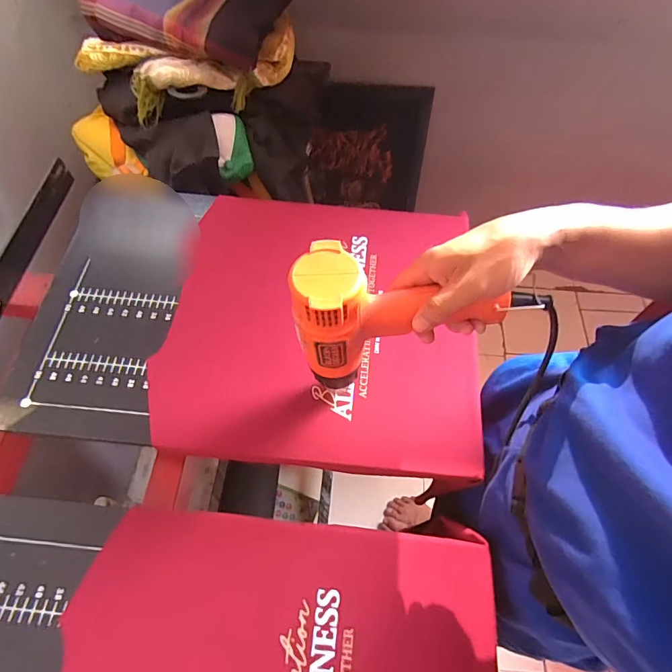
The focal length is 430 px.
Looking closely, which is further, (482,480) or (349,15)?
(349,15)

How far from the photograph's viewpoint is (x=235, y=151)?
2.424ft

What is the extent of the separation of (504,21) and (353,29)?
360 mm

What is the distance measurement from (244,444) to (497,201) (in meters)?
1.460

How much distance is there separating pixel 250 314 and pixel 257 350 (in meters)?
0.058

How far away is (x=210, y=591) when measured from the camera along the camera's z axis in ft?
1.439

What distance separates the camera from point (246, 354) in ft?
1.865

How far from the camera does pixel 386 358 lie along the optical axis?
21.89 inches

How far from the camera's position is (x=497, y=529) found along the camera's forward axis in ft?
1.499

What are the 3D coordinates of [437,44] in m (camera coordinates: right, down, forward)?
(0.255, -0.738, 1.075)

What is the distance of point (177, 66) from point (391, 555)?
772 mm

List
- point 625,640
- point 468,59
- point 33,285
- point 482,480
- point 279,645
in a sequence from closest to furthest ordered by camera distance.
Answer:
point 625,640 < point 279,645 < point 482,480 < point 33,285 < point 468,59

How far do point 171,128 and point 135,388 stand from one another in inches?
17.56

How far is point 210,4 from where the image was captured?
2.077ft

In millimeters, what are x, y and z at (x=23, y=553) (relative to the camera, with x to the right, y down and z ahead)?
(-333, 231, 453)

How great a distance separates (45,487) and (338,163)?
46.42 inches

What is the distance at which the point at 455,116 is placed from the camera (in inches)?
51.76

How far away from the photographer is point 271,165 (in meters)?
0.790

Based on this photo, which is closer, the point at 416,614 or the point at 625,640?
the point at 625,640

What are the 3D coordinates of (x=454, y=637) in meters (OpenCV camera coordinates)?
(0.118, 0.300, 0.423)

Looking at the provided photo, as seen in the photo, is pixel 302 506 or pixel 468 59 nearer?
pixel 468 59

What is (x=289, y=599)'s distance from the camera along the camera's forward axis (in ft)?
1.430

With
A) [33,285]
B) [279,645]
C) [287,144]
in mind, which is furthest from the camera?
[287,144]
